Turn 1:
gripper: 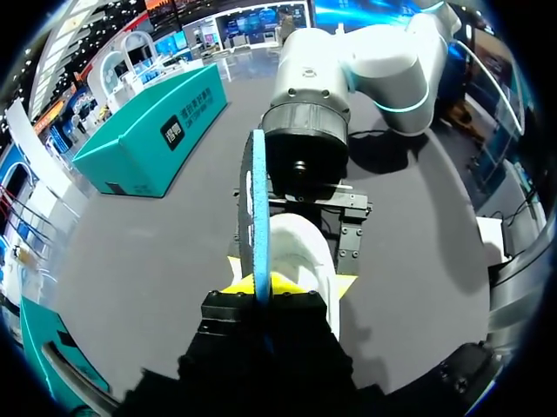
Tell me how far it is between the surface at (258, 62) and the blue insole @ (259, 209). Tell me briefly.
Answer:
Roughly 503.7 centimeters in a straight line.
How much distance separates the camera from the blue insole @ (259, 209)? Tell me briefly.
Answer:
It's about 8.9 centimeters away.
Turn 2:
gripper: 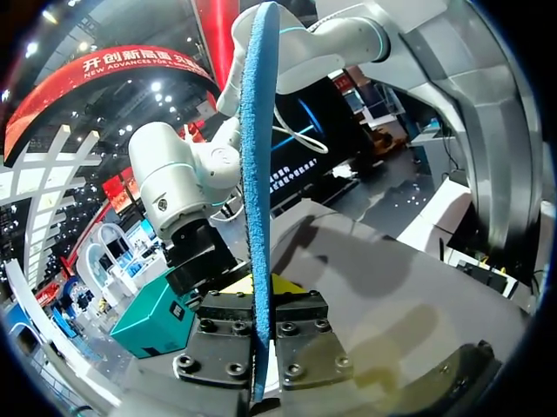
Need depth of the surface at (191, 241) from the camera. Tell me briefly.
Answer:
Its depth is about 21.9 centimeters.
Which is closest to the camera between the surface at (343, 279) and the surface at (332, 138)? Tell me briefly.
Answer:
I'd say the surface at (343, 279).
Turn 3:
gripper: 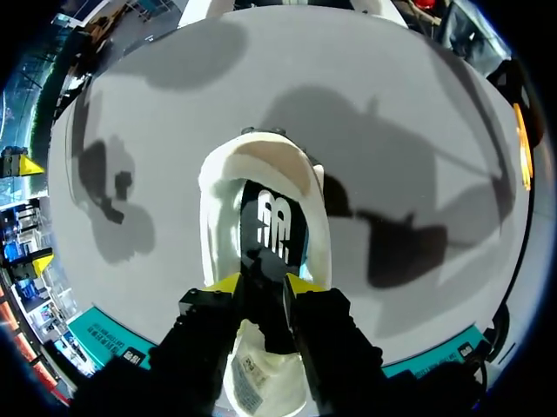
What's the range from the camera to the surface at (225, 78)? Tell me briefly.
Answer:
Around 17.2 centimeters.
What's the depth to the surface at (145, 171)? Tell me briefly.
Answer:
Its depth is about 20.2 centimeters.
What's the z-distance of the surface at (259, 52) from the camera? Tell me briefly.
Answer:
The surface at (259, 52) sits about 16.1 centimeters away.
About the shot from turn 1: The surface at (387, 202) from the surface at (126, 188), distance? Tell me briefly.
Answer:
Roughly 48.2 centimeters.
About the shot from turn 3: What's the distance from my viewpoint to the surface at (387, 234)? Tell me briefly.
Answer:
I'd say 17.6 centimeters.
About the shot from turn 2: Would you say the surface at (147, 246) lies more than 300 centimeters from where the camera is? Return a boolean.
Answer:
true
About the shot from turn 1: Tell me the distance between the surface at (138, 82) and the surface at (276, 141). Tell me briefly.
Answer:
Looks like 572.9 centimeters.
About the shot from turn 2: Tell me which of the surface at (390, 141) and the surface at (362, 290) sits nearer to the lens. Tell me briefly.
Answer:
The surface at (362, 290) is closer.
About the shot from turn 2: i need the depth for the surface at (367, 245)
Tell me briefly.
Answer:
39.0 centimeters from the camera.
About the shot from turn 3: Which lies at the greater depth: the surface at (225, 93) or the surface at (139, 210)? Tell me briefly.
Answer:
Probably the surface at (139, 210).
